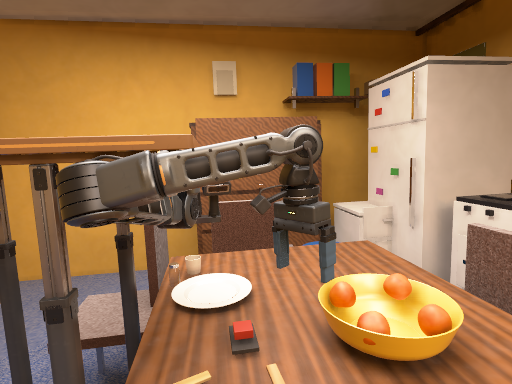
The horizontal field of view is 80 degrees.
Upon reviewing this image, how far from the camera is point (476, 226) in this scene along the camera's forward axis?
1.227m

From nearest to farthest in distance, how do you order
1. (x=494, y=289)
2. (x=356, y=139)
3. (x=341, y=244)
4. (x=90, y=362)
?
1. (x=494, y=289)
2. (x=341, y=244)
3. (x=90, y=362)
4. (x=356, y=139)

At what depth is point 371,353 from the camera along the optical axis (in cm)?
71.8

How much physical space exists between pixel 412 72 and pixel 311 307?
6.898ft

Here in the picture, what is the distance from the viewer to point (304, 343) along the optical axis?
83.0 centimetres

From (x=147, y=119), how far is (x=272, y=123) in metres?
1.425

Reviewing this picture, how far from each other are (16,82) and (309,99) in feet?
9.938

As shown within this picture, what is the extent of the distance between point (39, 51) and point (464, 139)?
4.009 metres

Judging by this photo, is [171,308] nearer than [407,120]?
Yes

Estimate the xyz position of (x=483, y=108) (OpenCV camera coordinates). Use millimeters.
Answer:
(1742, -639, 2318)

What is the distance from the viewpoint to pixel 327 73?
3.300 m

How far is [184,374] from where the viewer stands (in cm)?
72.8

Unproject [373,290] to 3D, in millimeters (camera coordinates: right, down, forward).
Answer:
(386, 324, 995)

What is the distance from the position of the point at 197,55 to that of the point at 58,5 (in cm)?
131.0

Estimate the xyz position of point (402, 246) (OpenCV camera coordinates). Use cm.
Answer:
(126.5, 47.1, 261.4)

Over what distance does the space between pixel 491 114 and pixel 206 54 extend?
8.937 feet

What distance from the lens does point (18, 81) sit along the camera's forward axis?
3.079 m

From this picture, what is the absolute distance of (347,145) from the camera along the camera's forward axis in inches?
146.23

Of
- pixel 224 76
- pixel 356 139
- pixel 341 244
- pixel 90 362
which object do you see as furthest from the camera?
pixel 356 139

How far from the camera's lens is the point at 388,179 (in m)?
2.763

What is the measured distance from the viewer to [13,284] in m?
1.089

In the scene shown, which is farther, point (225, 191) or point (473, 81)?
point (473, 81)

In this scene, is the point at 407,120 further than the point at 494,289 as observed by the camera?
Yes
